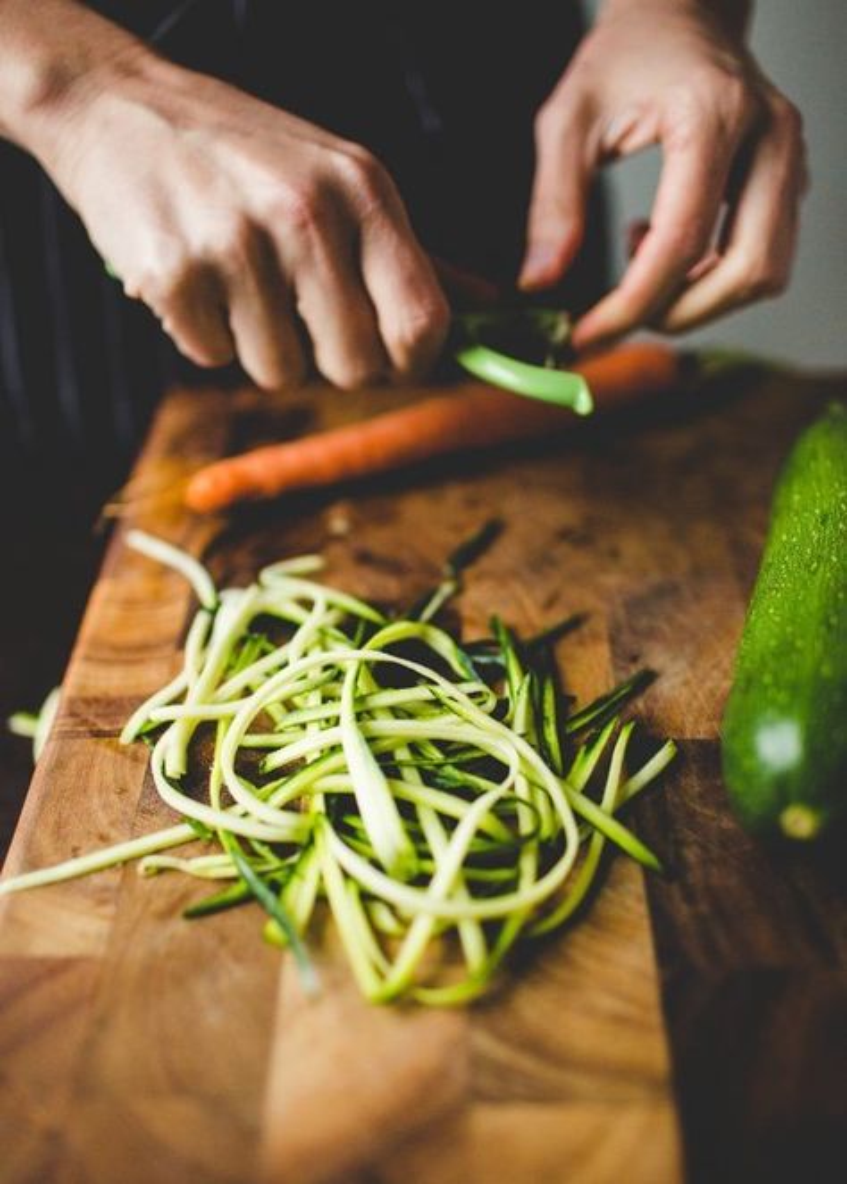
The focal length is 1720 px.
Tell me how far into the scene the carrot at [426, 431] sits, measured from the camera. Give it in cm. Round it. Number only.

60

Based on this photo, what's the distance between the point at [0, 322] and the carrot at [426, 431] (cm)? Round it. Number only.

16

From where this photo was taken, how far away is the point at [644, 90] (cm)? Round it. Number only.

55

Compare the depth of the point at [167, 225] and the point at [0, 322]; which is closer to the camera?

point at [167, 225]

